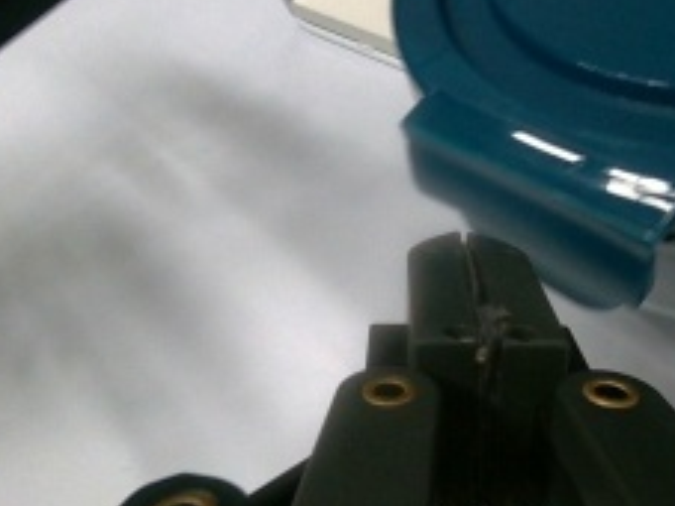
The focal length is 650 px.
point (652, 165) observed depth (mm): 81
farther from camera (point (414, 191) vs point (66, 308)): point (66, 308)
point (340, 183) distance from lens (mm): 235
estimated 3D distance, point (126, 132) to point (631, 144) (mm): 272
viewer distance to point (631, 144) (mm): 84
